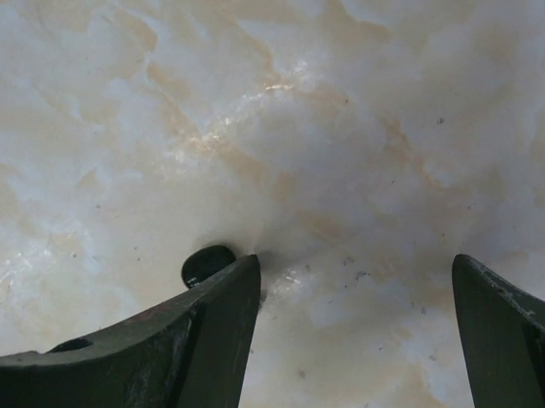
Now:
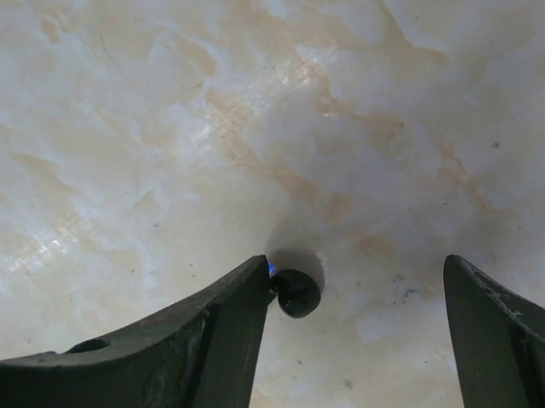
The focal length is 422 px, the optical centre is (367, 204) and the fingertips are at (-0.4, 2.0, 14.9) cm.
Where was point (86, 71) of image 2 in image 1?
[22, 44]
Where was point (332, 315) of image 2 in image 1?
[283, 300]
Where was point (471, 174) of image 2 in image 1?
[417, 150]
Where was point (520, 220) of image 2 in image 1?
[468, 198]
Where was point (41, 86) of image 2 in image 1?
out of view
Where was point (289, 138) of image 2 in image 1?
[233, 114]
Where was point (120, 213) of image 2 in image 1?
[61, 193]
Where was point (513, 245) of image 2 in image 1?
[462, 224]
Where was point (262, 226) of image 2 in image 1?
[208, 207]
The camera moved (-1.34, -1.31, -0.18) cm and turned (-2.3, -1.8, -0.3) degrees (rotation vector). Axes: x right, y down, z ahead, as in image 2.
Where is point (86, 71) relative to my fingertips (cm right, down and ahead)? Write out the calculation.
In image 1: (22, 44)
Lens distortion: small
With the camera's turn undone = (22, 44) rotated by (2.3, 1.8, 0.3) degrees = (39, 27)
Shift in x = 39 - 86 = -47 px
Pixels from centre = 39 - 367 = -328 px
Depth = (focal length * move right - pixels from centre * move ahead) / shift = (422 * (-1.34) - (-328) * (-0.18)) / (-47) = (-565.48 - 59.04) / (-47) = -624.52 / (-47) = 13.3 cm
Right of the camera ~ -9.0 cm
Down from the camera ~ -4.3 cm
Offset = (right, down, depth) - fingertips = (-9.0, -4.3, 13.3) - (-0.4, 2.0, 14.9) = (-8.6, -6.3, -1.6) cm
Is that point where the fingertips would close? no
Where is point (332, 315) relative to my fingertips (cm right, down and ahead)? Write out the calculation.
In image 1: (283, 300)
Lens distortion: small
With the camera's turn undone = (283, 300) rotated by (2.3, 1.8, 0.3) degrees = (297, 281)
Shift in x = 297 - 332 = -35 px
Pixels from centre = 297 - 367 = -70 px
Depth = (focal length * move right - pixels from centre * move ahead) / shift = (422 * (-1.34) - (-70) * (-0.18)) / (-35) = (-565.48 - 12.6) / (-35) = -578.08 / (-35) = 16.5 cm
Right of the camera = (x - centre x) * depth / focal length = (332 - 367) * 16.5 / 422 = -1.4 cm
Down from the camera = (y - centre y) * depth / focal length = (315 - 204) * 16.5 / 422 = 4.3 cm
Offset = (right, down, depth) - fingertips = (-1.4, 4.3, 16.5) - (-0.4, 2.0, 14.9) = (-1.0, 2.3, 1.6) cm
Is that point where the fingertips would close? no
